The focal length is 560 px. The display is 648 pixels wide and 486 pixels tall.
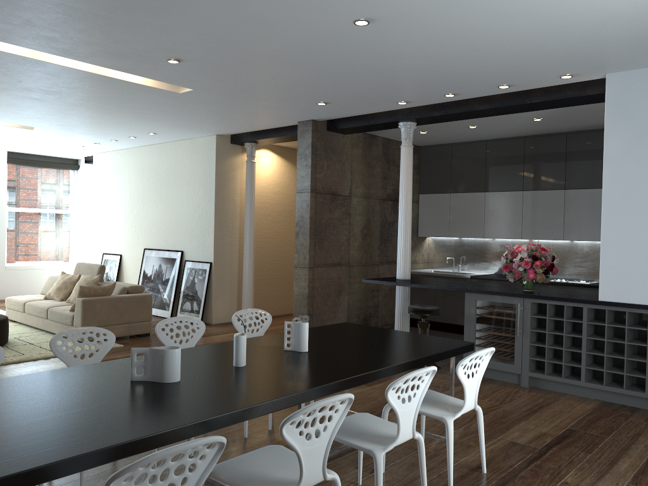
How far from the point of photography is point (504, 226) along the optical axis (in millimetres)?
8492

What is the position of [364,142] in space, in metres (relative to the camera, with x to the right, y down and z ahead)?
(0.60, -1.50, 8.31)

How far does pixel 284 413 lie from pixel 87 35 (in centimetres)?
340

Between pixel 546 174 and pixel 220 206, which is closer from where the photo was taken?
pixel 546 174

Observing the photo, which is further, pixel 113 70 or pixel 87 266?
pixel 87 266

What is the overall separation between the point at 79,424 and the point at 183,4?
2.80 metres

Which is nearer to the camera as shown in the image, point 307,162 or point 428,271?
point 307,162

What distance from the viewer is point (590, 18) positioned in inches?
150

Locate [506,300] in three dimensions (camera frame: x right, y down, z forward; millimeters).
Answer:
(1868, 586, 5741)

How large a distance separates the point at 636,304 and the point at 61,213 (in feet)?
37.2

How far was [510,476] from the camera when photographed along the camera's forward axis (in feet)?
11.5

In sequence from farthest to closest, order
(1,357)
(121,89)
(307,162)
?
(307,162)
(121,89)
(1,357)

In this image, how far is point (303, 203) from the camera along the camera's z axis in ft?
24.8

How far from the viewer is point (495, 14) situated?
380cm

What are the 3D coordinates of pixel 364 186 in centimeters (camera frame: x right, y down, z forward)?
(61, -83, 836)

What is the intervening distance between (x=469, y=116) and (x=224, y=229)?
14.1ft

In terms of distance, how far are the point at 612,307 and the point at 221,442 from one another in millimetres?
4370

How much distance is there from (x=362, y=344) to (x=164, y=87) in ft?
12.5

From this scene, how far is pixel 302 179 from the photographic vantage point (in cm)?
757

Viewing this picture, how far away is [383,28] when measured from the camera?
409 centimetres

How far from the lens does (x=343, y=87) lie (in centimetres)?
579

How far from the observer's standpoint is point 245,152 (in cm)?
926

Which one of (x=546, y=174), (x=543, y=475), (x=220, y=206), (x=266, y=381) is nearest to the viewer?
(x=266, y=381)
